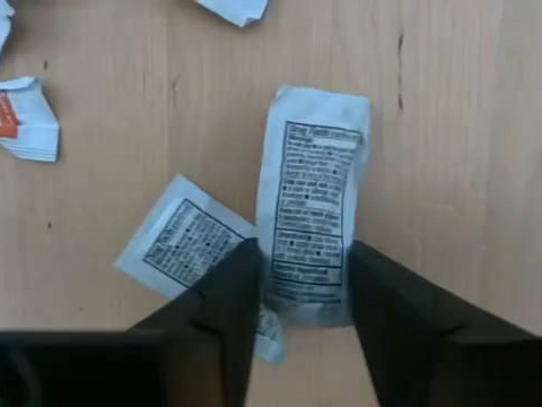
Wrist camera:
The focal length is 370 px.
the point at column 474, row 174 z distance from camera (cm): 10.3
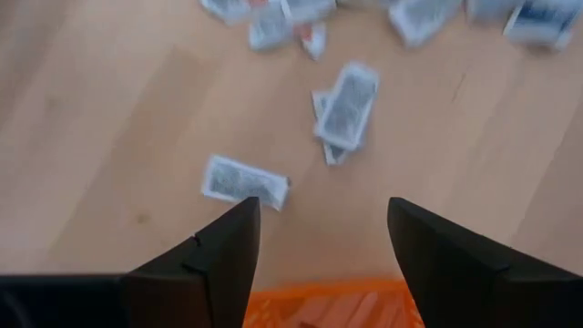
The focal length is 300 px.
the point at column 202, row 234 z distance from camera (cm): 7.5
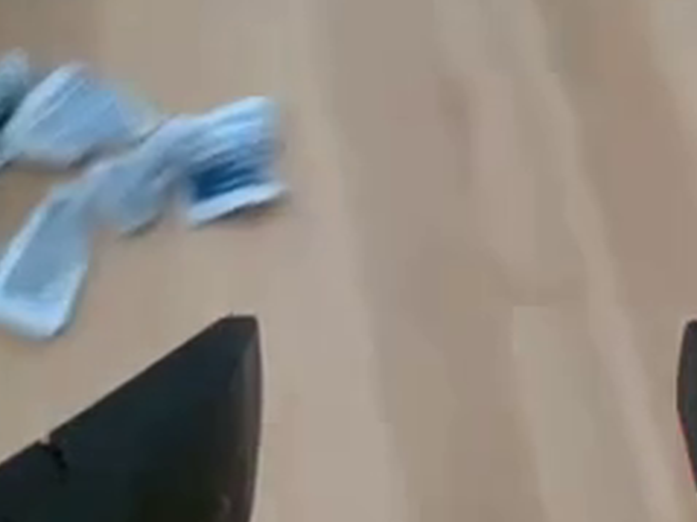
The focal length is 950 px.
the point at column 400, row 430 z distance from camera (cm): 33.3
